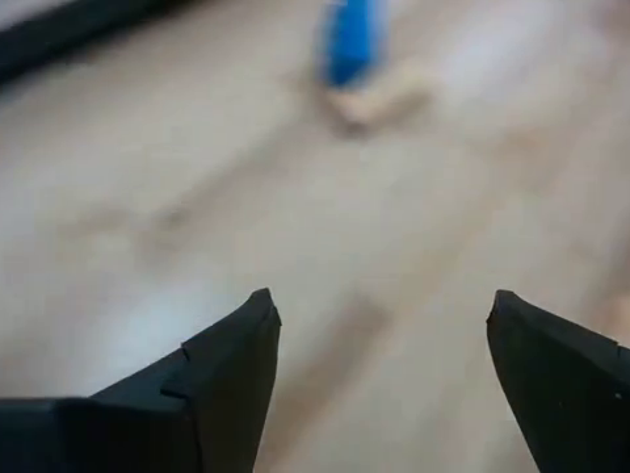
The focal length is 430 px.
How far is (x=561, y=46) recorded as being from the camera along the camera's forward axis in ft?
1.190

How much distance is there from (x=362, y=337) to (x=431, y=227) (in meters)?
0.084

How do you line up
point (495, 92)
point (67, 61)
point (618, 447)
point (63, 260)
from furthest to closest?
point (495, 92)
point (67, 61)
point (63, 260)
point (618, 447)

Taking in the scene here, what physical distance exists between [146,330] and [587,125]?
1.196 ft

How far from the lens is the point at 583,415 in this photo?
6.6 cm

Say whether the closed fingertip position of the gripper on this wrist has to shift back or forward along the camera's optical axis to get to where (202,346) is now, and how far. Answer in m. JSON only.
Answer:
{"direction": "back", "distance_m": 0.032}

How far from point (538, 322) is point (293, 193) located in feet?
0.587

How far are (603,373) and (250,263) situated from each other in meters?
0.183

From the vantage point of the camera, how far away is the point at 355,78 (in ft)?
0.879

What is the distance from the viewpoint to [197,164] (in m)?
0.235

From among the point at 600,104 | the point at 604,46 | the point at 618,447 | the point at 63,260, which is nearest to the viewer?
the point at 618,447

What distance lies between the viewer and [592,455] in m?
0.064

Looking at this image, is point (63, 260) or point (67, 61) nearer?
point (63, 260)

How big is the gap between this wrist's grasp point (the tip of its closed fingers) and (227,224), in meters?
0.140

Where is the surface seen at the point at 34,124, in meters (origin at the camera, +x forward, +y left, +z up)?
(0.218, 0.138, 0.055)

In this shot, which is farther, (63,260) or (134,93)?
(134,93)

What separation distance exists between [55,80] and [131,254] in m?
0.100

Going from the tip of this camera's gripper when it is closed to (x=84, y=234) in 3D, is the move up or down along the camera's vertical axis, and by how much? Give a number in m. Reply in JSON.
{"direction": "up", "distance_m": 0.021}

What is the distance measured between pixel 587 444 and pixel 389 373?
0.170 meters

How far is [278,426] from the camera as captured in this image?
0.207 metres

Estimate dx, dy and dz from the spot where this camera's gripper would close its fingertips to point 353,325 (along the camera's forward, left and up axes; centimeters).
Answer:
(12.5, -0.4, -2.9)

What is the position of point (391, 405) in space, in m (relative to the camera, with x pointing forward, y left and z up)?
(0.226, -0.042, -0.091)

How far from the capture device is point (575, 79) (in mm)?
355

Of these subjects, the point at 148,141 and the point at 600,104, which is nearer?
the point at 148,141

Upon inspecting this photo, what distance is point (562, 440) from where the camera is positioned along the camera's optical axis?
0.237 ft

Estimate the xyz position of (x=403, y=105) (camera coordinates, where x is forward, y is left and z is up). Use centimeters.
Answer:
(28.8, -6.1, 8.9)

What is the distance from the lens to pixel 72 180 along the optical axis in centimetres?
21.5
